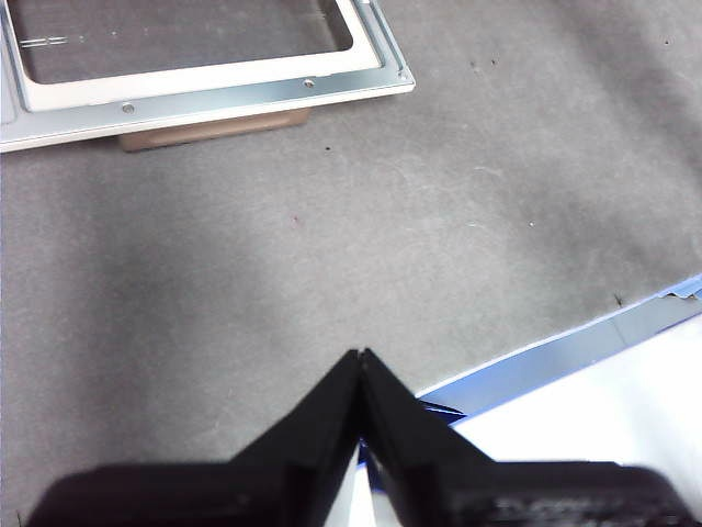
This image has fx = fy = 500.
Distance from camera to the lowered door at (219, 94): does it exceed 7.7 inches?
Yes
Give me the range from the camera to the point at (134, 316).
12.2 inches
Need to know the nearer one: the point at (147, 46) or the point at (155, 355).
The point at (155, 355)
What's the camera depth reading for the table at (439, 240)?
15.4 inches
